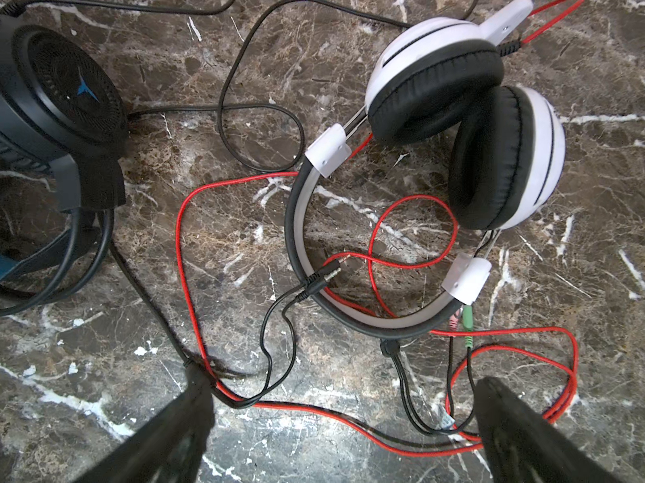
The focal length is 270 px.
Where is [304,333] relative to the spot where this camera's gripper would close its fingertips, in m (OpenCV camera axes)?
(-0.023, 0.031, 0.161)

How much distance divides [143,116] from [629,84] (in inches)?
18.89

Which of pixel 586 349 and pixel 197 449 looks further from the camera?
pixel 586 349

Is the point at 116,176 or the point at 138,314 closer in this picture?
the point at 116,176

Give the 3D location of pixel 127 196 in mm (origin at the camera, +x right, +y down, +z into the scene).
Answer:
(-183, -41, 275)

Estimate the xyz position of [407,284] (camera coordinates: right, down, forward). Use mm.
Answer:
(81, 38, 250)

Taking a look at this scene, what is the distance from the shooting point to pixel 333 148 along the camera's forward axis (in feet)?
0.677

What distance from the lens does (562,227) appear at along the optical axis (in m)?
0.240

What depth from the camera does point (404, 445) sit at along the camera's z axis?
243 millimetres

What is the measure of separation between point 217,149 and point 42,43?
12.2 centimetres

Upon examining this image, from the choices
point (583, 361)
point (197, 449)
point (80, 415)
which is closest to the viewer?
point (197, 449)

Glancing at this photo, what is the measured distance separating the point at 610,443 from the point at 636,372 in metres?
0.065

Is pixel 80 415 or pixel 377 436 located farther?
pixel 80 415

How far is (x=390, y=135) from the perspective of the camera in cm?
20.7

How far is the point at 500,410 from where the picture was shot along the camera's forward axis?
0.076 m

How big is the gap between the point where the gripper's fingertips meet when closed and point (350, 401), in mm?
179

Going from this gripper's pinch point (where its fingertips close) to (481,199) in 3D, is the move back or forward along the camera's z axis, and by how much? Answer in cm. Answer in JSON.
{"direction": "forward", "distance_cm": 8.3}

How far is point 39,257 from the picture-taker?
22.8 centimetres

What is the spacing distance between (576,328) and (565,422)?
0.080m

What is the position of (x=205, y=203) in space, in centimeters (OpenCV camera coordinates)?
(-11.0, -3.5, 26.9)

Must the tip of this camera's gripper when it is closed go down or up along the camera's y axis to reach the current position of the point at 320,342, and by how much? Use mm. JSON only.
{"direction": "down", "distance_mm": 38}

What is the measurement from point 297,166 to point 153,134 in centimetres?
14.2

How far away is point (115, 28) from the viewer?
28.5 cm

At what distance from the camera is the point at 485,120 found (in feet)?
0.571

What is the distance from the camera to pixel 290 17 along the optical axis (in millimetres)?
272

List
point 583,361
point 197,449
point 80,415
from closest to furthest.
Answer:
point 197,449, point 583,361, point 80,415

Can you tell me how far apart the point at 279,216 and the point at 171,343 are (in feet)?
0.487
